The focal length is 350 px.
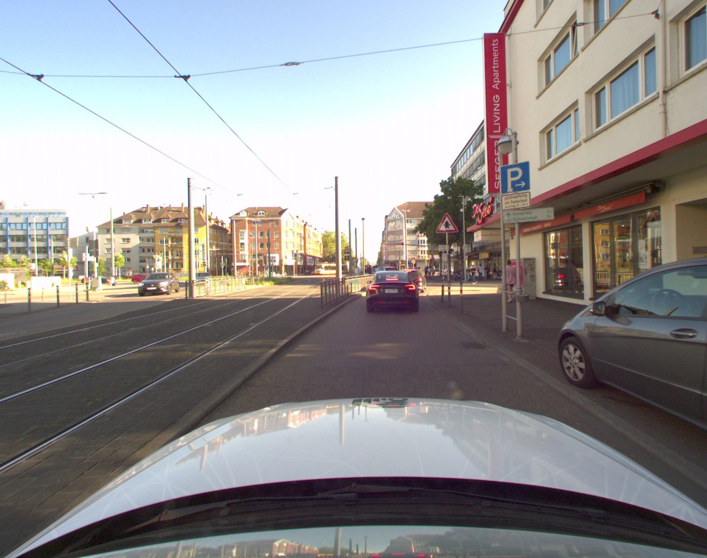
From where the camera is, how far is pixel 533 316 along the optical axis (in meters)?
9.55

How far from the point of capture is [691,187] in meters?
6.63

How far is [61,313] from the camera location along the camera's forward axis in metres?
14.9

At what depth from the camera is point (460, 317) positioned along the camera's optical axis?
395 inches

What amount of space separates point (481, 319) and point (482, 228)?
8.59 m

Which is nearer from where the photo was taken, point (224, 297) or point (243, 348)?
point (243, 348)

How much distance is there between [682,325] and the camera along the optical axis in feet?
8.62

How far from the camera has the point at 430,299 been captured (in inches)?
614

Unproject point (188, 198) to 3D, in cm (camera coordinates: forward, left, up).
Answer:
(1911, 884, 429)

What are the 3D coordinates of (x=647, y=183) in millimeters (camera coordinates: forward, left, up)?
(7767, -7055, 2257)

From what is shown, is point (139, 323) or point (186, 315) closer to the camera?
point (139, 323)

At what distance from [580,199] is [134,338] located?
39.6 ft

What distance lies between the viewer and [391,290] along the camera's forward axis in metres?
11.4

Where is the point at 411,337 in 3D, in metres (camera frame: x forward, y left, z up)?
(7.50, -1.28, -1.26)

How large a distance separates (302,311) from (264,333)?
3790 mm

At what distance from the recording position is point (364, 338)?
758 centimetres

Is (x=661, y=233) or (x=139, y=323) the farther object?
(x=139, y=323)

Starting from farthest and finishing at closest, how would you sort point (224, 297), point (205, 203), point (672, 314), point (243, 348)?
point (205, 203)
point (224, 297)
point (243, 348)
point (672, 314)

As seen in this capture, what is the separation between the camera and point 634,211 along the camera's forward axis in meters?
8.29

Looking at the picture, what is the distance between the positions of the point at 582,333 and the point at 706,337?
154 cm

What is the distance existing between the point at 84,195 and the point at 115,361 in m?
34.5

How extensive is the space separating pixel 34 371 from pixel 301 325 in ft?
15.6

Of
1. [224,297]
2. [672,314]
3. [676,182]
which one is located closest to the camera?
[672,314]
